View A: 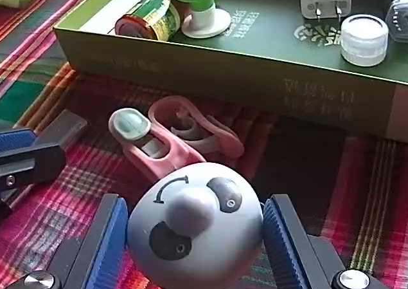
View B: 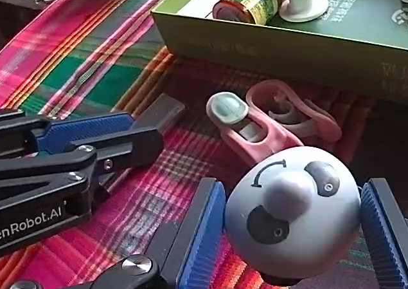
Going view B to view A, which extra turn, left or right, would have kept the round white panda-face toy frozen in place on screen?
left
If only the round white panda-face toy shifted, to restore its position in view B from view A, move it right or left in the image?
right
